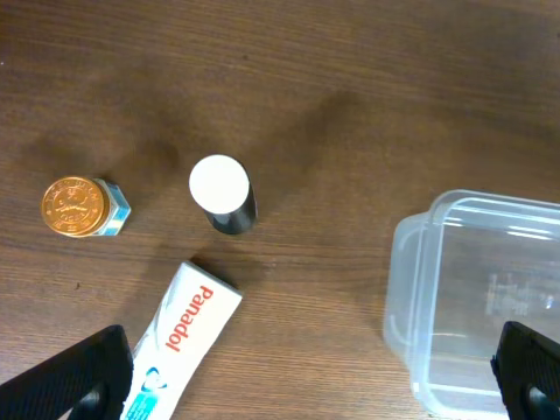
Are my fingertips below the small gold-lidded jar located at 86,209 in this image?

Yes.

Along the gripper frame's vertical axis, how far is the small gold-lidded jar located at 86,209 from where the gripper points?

Down by 34 millimeters.

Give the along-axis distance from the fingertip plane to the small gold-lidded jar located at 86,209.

147 millimeters.

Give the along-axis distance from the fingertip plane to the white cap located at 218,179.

113 millimeters.

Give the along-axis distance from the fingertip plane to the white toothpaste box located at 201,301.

141 millimeters.

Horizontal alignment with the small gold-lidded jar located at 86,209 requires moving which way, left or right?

Left.

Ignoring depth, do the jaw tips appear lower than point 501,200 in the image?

Yes.

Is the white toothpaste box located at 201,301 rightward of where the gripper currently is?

No.

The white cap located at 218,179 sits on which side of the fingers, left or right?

Left.

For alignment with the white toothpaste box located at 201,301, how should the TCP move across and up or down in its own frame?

Left by 82 millimeters, down by 103 millimeters.

